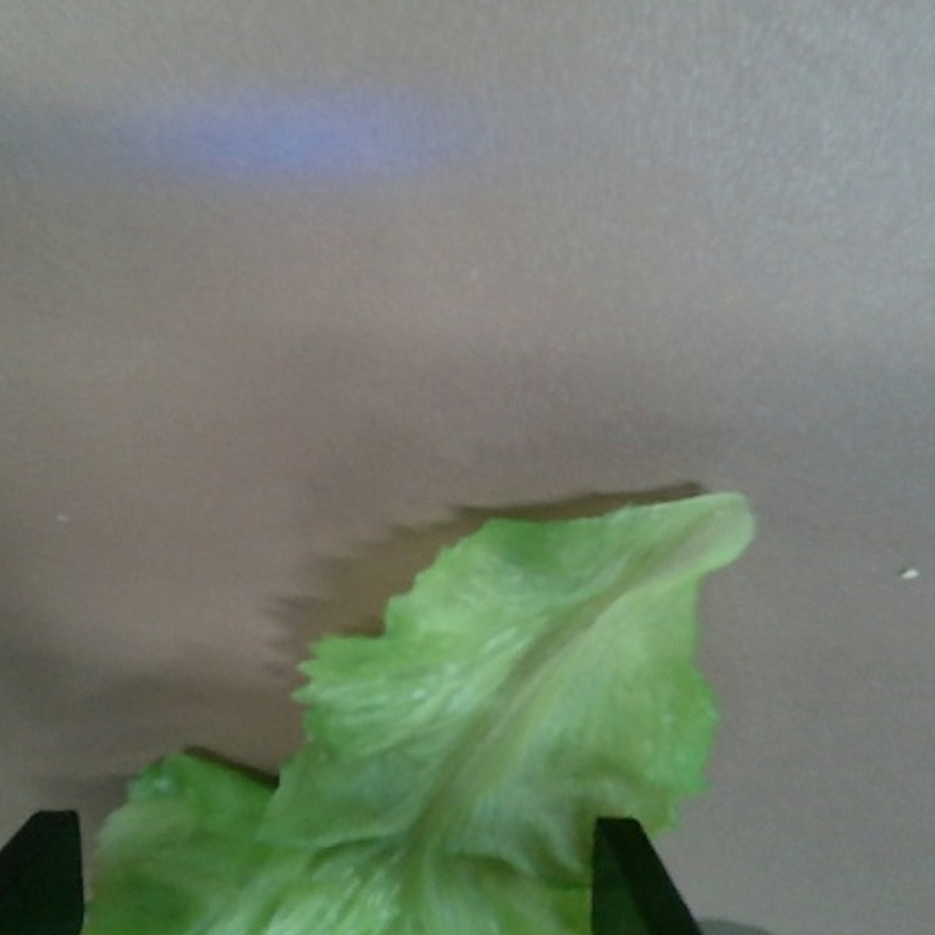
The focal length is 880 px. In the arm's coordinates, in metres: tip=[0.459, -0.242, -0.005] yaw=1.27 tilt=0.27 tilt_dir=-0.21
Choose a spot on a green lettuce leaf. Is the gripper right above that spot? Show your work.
Green lettuce leaf: pixel (379, 904)
Spot straight below the gripper: (344, 836)
Offset right in the image ≈ 0.006 m
Offset up in the image ≈ -0.006 m
Image right, in the arm's axes = (cos(yaw), sin(yaw)) = (cos(1.27), sin(1.27)) = (0.296, 0.955)
Image up, in the arm's axes = (-sin(yaw), cos(yaw)) = (-0.955, 0.296)
Move = offset right × image right + offset up × image up = 0.006 × (0.296, 0.955) + (-0.006) × (-0.955, 0.296) = (0.008, 0.004) m
New position = tip + move = (0.459, -0.242) + (0.008, 0.004) = (0.467, -0.238) m
Length of the move = √(0.008² + 0.004²) = 0.009 m
Lined up (within 0.02 m)? 0.009 < 0.02, so yes
